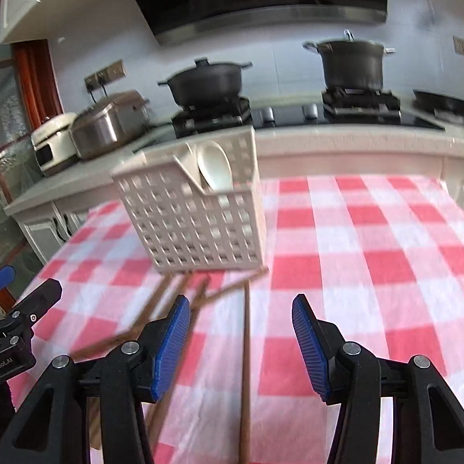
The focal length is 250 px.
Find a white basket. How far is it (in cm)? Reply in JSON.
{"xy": [187, 227], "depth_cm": 26.0}
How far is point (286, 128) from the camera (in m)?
0.473
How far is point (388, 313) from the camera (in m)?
0.201
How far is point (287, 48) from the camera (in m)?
0.749
